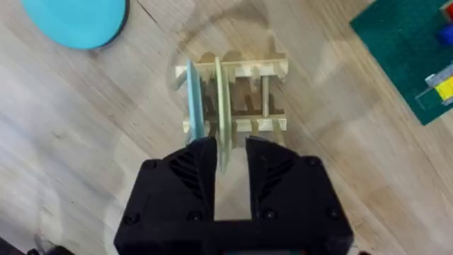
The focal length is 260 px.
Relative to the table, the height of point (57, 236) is 0 mm.
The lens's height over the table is 304 mm.
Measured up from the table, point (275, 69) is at 16 mm.
